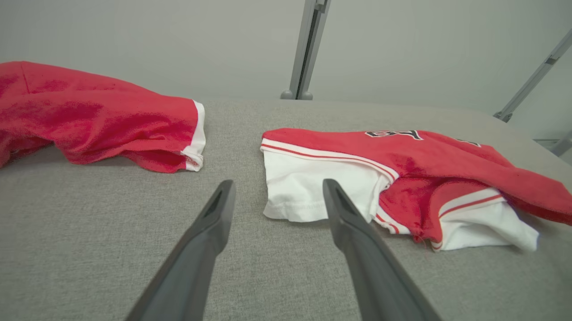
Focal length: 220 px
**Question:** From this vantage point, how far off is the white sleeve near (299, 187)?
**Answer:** Along the camera's viewing axis, the white sleeve near (299, 187) is 20.9 cm out.

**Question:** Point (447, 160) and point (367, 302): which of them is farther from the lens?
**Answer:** Between point (447, 160) and point (367, 302), the greater distance from the camera belongs to point (447, 160).

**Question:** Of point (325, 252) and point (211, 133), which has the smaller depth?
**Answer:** Comparing point (325, 252) with point (211, 133), the nearer to the camera is point (325, 252).

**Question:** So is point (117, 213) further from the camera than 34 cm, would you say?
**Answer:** No

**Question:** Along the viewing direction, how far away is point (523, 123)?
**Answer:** Measured from the camera, point (523, 123) is 95.2 cm away.

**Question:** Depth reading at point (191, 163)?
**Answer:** Point (191, 163) sits 23.9 cm from the camera.

